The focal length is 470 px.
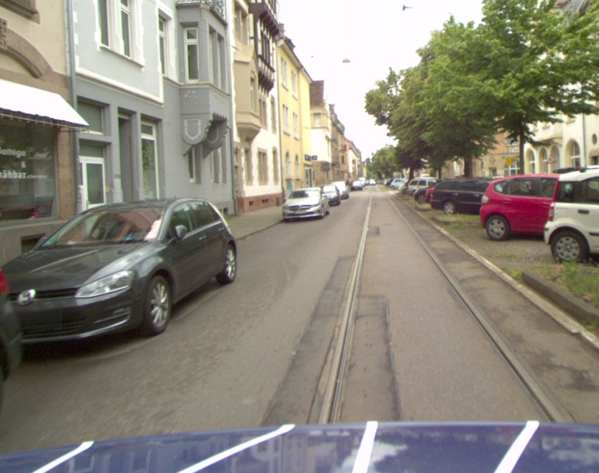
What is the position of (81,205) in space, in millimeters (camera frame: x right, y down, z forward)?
(-4990, -812, 12154)

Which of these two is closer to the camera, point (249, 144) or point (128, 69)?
point (128, 69)

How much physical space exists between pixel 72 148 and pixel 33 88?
1.52 meters

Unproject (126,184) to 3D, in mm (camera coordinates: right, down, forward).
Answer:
(-4766, -1541, 14369)

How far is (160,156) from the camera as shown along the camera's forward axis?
15.9 m

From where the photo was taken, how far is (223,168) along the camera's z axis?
72.9 ft

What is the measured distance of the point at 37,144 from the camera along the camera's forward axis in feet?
35.7

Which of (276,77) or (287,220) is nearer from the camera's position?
(287,220)

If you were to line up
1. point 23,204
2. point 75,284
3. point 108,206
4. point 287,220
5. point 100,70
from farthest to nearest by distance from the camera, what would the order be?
1. point 287,220
2. point 108,206
3. point 100,70
4. point 23,204
5. point 75,284

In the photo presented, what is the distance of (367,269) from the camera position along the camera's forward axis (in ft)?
29.3

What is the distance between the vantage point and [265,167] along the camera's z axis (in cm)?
2994

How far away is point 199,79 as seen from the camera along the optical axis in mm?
16928

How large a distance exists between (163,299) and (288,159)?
33.0m

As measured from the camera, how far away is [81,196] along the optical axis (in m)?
12.2

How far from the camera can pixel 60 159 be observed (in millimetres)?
11092

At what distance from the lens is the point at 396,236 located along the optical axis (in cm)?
1366

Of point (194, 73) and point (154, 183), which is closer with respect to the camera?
point (154, 183)

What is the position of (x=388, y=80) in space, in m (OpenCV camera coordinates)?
(7.70, -13.22, 38.48)

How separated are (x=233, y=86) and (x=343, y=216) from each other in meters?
8.20

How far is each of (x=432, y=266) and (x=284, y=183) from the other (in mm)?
26299

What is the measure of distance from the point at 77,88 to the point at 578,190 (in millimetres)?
10887

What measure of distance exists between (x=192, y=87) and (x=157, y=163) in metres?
3.08

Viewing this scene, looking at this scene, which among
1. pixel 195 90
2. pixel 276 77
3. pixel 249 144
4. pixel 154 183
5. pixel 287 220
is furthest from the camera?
pixel 276 77
